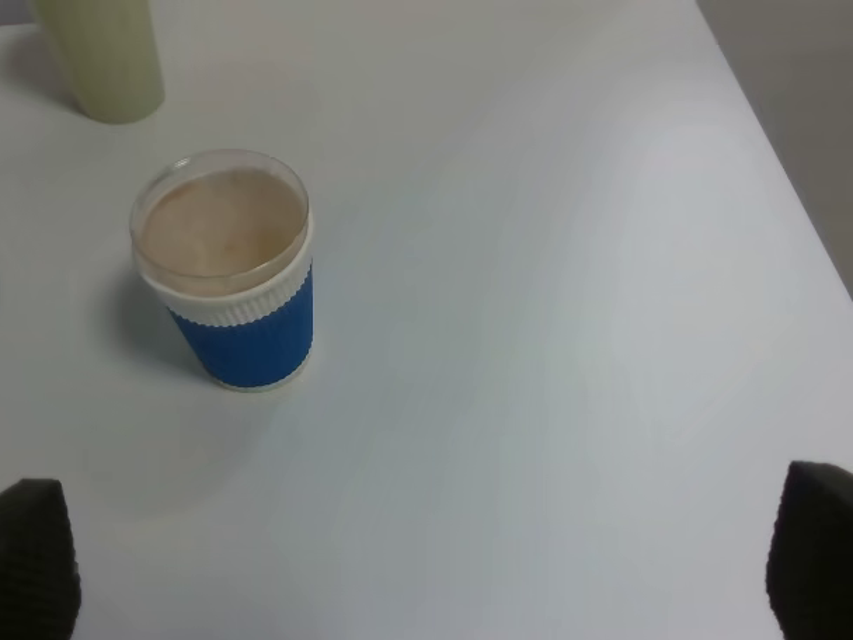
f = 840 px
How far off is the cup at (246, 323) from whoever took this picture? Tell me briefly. 13.6 inches from the camera.
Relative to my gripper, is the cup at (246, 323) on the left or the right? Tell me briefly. My answer: left.
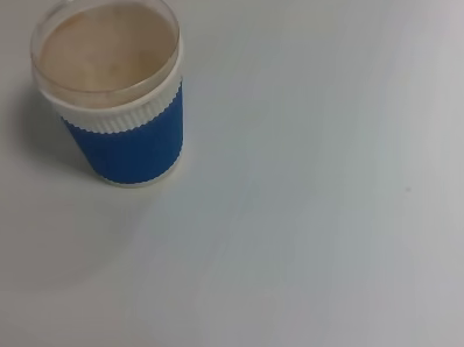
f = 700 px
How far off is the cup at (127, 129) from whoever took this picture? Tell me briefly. 13.6 inches from the camera.
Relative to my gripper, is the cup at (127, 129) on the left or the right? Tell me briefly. My answer: left.
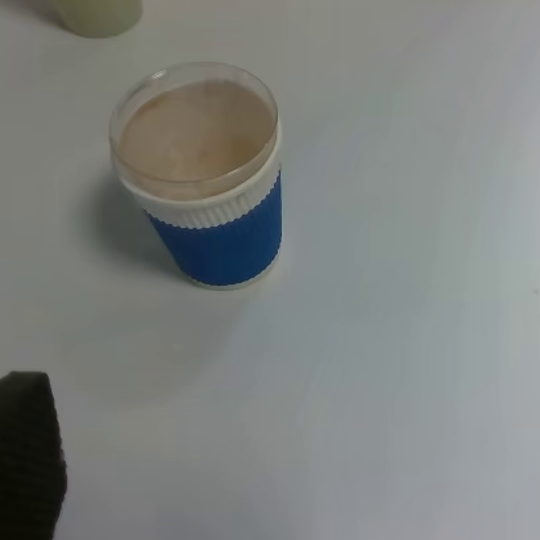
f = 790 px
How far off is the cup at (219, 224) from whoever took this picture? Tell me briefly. 13.6 inches from the camera.
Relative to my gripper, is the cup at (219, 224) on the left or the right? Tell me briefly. My answer: left.
